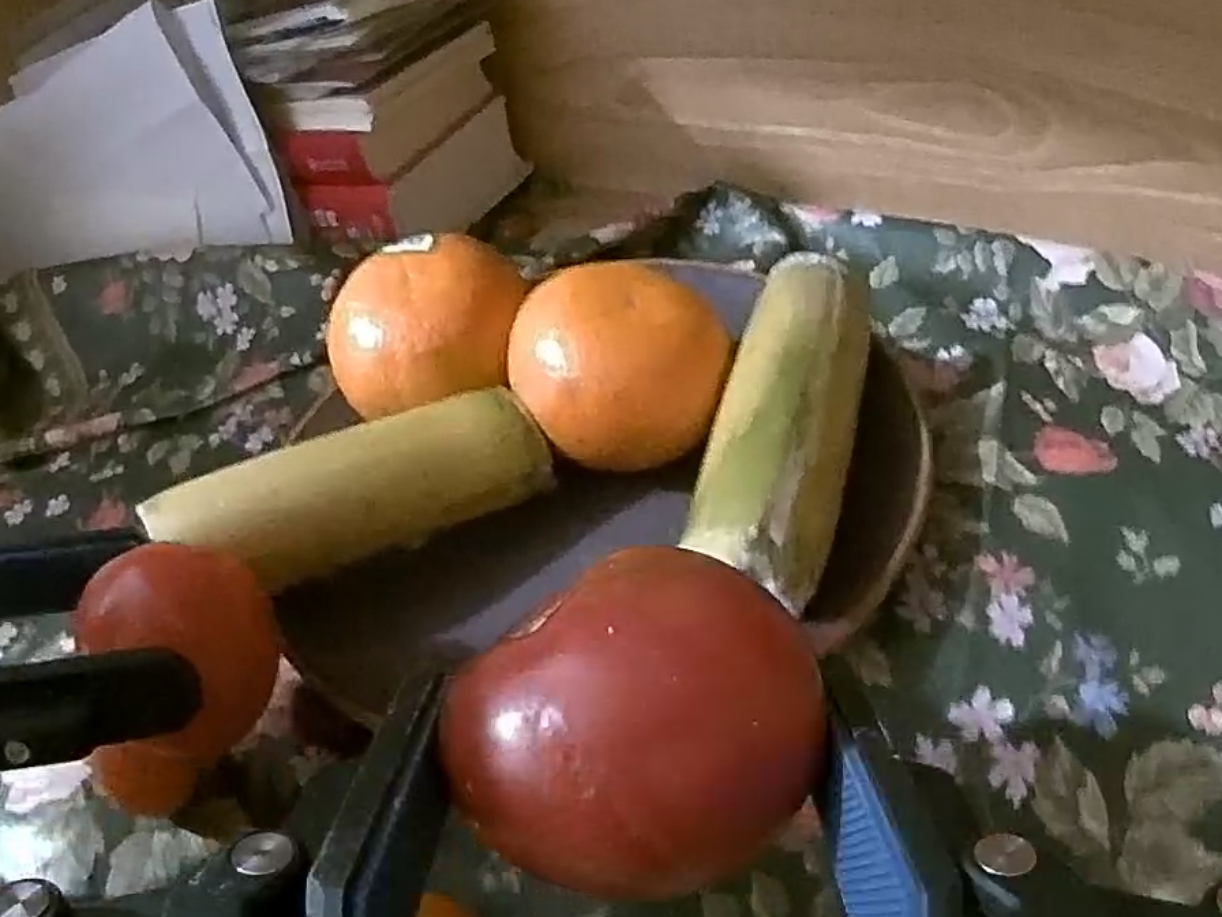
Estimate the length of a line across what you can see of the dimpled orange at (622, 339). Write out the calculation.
True span ~ 5.8 cm
Endpoints: (583, 465), (646, 265)
Apparent span = sqrt((646 - 583)**2 + (465 - 265)**2) = 210 px
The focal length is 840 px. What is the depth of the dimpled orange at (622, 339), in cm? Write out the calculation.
Depth = focal length * true span / apparent span = 840 * 5.8 / 210 = 23.2 cm
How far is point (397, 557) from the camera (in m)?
0.23
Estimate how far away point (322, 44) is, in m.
0.29
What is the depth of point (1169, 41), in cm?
23.2
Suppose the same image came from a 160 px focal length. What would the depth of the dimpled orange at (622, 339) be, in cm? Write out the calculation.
Depth = focal length * true span / apparent span = 160 * 5.8 / 210 = 4.4 cm
